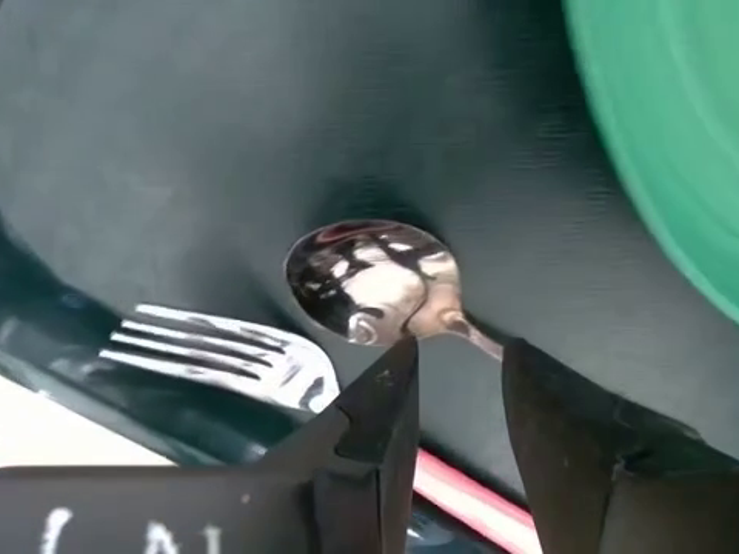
Tell me the distance from the viewpoint to pixel (270, 210). Use cm. Answer in JSON.
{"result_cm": 14.3}
what depth is pixel (425, 300) at
Use cm. Answer in JSON.
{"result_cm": 14.9}
what is distance of pixel (145, 200) to the camera
Use cm. Answer in JSON.
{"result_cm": 14.2}
